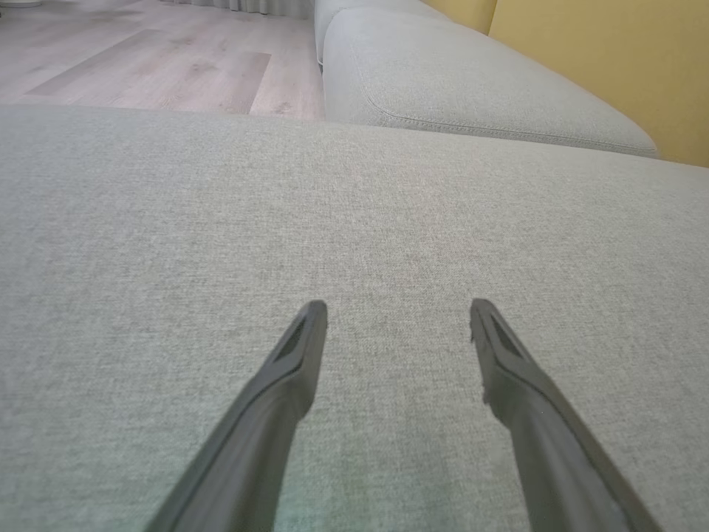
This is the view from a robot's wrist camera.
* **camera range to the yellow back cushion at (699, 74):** 552 mm
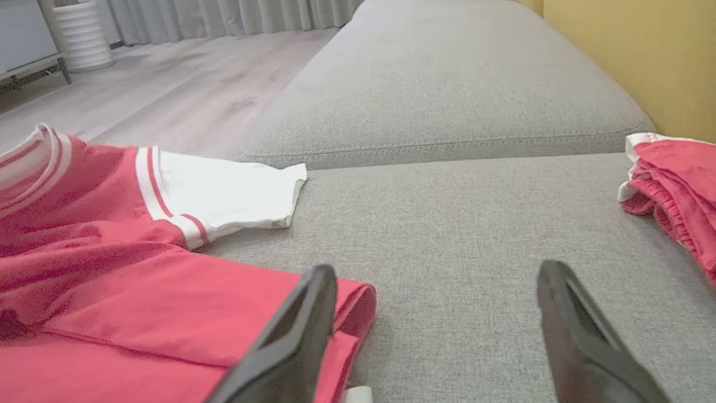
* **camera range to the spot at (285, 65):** 2743 mm
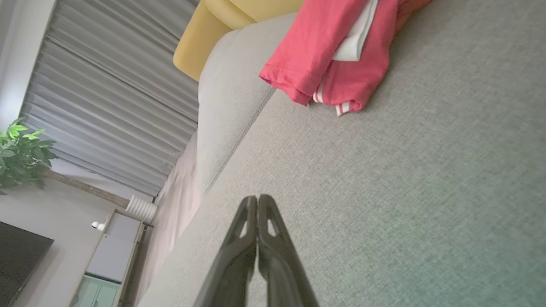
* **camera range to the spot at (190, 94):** 3689 mm
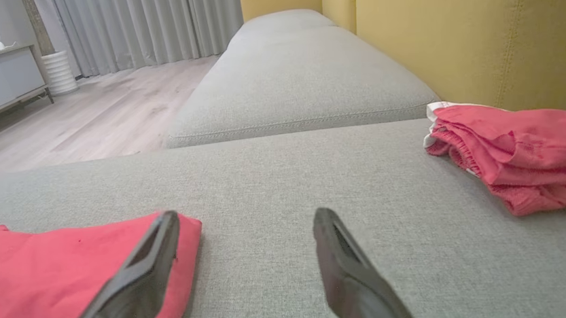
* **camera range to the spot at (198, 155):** 428 mm
